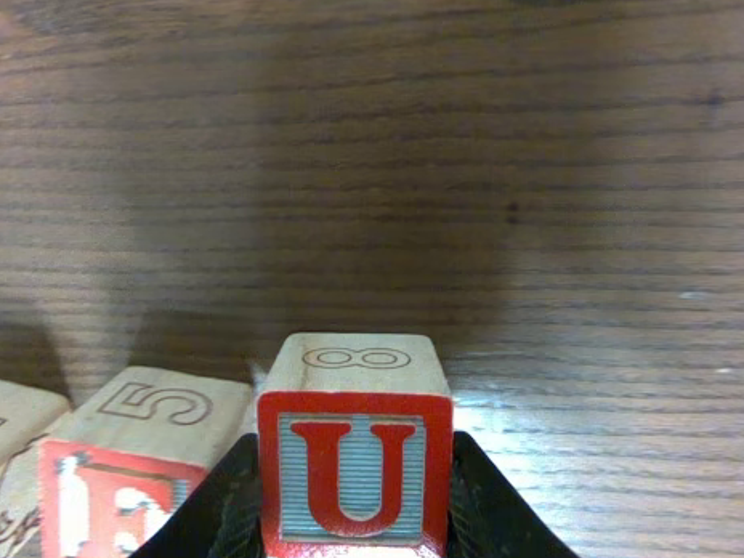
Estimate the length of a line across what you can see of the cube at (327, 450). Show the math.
Physical size ≈ 2.8 cm
Edge pixels: (260, 450), (451, 450)
Apparent size = 451 - 260 = 191 px
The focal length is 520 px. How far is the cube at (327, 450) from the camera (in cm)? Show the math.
Depth = focal length · physical size / apparent size = 520 · 2.8 / 191 = 7.6 cm
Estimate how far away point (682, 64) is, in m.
0.089
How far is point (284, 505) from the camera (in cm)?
7.7
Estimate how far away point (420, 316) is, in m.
0.106
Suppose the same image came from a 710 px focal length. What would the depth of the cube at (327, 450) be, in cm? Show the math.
Depth = focal length · physical size / apparent size = 710 · 2.8 / 191 = 10.4 cm
